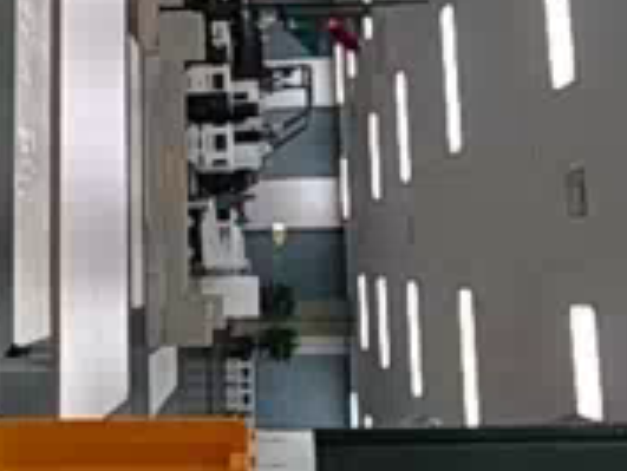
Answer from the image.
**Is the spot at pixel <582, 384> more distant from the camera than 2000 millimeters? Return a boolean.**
true

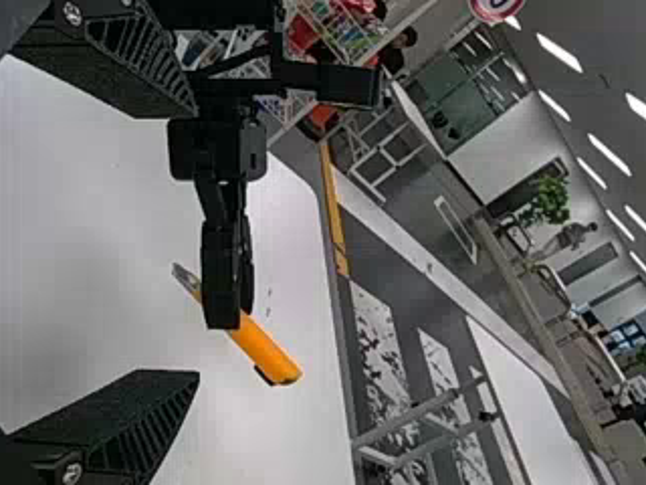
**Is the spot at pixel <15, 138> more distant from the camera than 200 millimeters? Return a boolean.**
true

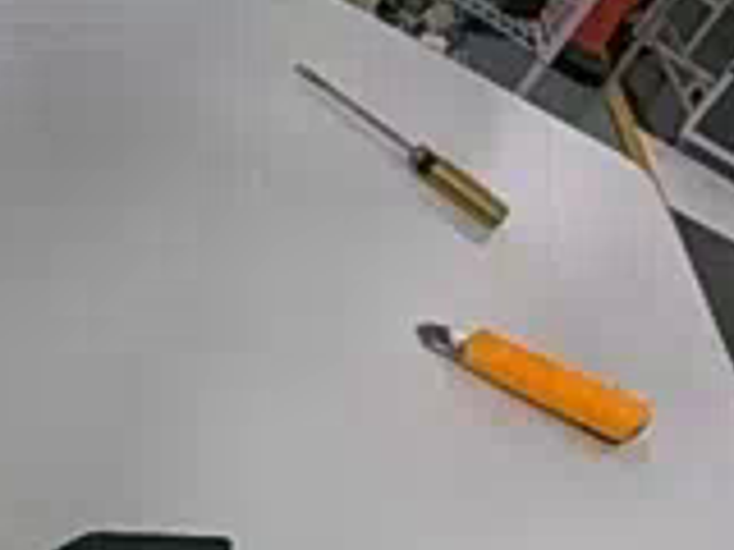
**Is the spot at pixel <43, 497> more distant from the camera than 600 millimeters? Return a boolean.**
false

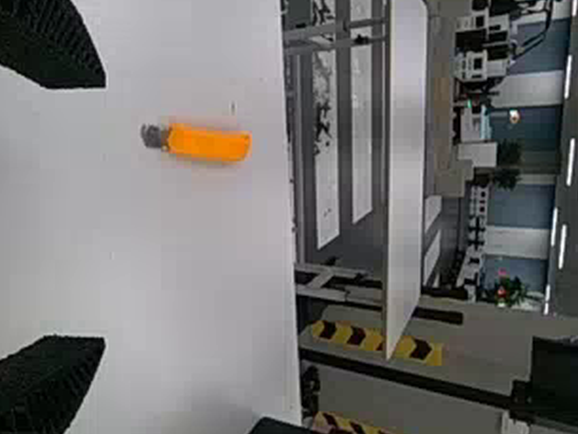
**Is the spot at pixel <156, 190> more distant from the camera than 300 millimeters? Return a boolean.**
true

